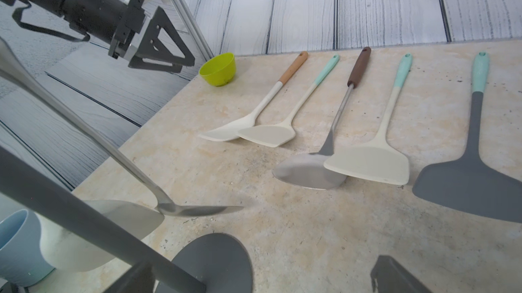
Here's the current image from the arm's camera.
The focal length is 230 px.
How far is the thin metal utensil at (312, 179) from the end effector fingertips? (in centimetres) 20.6
